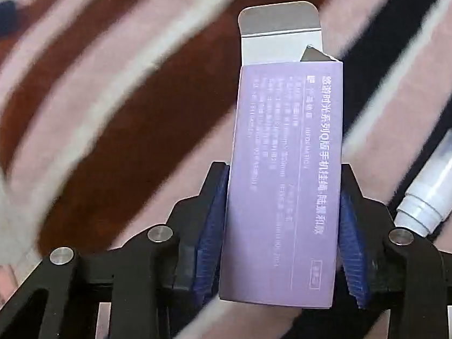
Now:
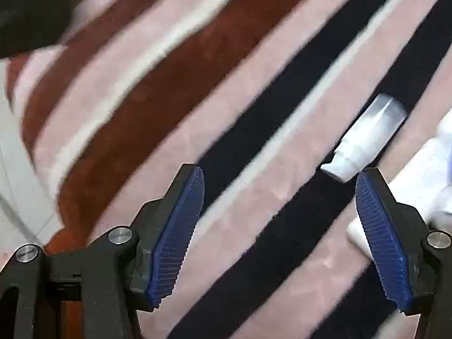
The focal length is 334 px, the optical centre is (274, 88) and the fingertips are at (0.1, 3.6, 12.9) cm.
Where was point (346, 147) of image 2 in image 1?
[412, 205]
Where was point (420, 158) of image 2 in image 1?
out of view
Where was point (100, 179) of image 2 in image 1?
[81, 236]
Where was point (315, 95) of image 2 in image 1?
[363, 127]
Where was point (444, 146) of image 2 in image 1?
out of view
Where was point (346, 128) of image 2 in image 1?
[410, 175]
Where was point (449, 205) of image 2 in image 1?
out of view
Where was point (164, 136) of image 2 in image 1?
[159, 182]
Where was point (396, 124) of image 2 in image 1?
out of view
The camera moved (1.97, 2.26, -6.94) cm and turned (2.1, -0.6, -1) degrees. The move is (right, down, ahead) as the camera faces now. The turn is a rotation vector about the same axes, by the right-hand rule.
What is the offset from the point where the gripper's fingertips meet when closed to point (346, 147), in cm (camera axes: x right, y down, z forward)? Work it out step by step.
In image 1: (412, 205)
Lens distortion: too large to triangulate
Depth ~ 20.0 cm
Right of the camera = (x - centre x) * depth / focal length = (346 - 274) * 20.0 / 334 = 4.3 cm
Down from the camera = (y - centre y) * depth / focal length = (147 - 88) * 20.0 / 334 = 3.5 cm
From the fingertips = (right, down, depth) - fingertips = (4.3, 3.5, 20.0) - (0.1, 3.6, 12.9) = (4.2, -0.1, 7.1) cm
Between the fingers? no
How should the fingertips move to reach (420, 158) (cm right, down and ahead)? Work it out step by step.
In image 1: out of view, so can't triangulate
Depth ~ 18.8 cm
Right of the camera ~ 8.9 cm
Down from the camera ~ 4.2 cm
From the fingertips = (right, down, depth) - fingertips = (8.9, 4.2, 18.8) - (0.1, 3.6, 12.9) = (8.8, 0.6, 5.9) cm
Between the fingers? no
